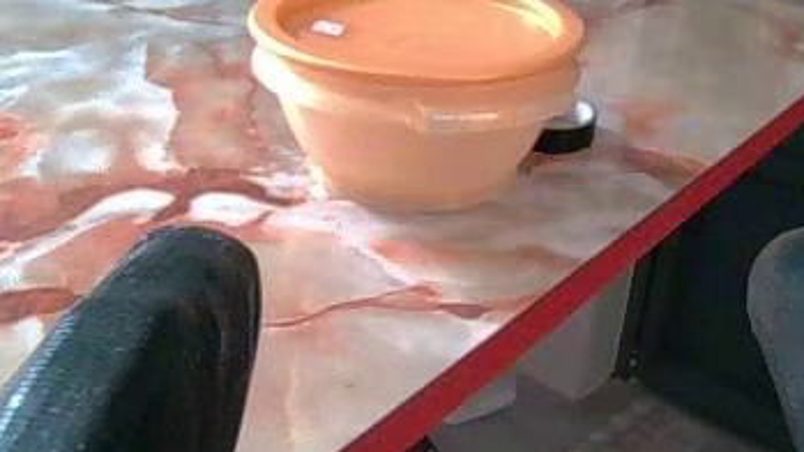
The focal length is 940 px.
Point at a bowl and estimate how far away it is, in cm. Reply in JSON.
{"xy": [413, 86], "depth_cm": 30.4}
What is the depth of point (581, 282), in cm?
32.3
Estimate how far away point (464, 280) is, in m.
0.309
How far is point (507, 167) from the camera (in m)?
0.348
